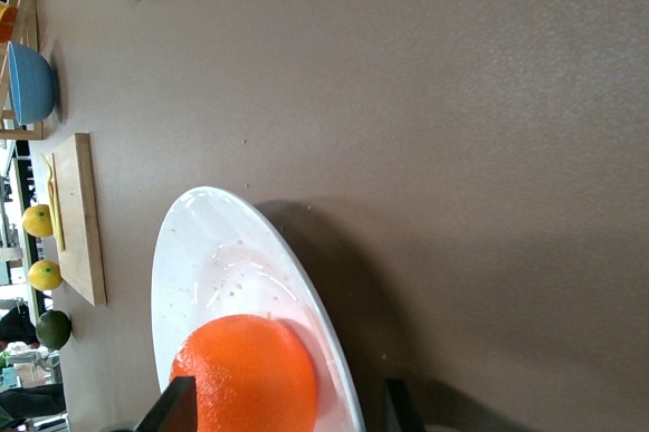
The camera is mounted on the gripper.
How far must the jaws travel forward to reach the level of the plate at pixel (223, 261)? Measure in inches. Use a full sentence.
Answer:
Along where the gripper points, the separation between its tips and the plate at pixel (223, 261) is 3.9 inches.
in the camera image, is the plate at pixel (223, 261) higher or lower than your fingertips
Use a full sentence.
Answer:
The plate at pixel (223, 261) is higher in the camera image.
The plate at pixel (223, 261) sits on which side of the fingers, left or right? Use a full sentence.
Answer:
Relative to the end effector, the plate at pixel (223, 261) falls on the left.
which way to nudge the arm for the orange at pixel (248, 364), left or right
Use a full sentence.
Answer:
For alignment with the orange at pixel (248, 364), the direction of travel is left.
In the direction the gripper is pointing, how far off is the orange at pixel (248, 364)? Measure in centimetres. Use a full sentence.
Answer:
The fingertips would come level with the orange at pixel (248, 364) after a forward move of 1.7 centimetres.
